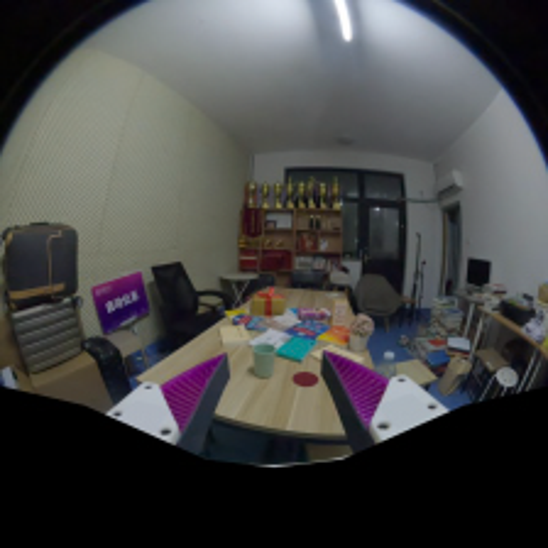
Is a purple sign in the frame? Reply YES or NO.
Answer:
YES
Any cup-like vessel in view? Reply YES or NO.
Answer:
YES
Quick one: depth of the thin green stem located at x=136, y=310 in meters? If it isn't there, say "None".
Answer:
None
How far is the spot at x=363, y=174 away from the spot at x=223, y=192 in meters?
Answer:
about 2.60 m
What's the distance from my viewpoint to the table stand dark office chairs located at x=177, y=297 in meters? If it isn't there, say "None".
Answer:
about 1.93 m
At which pixel can you see a light wooden table, and how far away, in meters? If it isn't there, say "None".
Answer:
x=289, y=404, 0.56 m
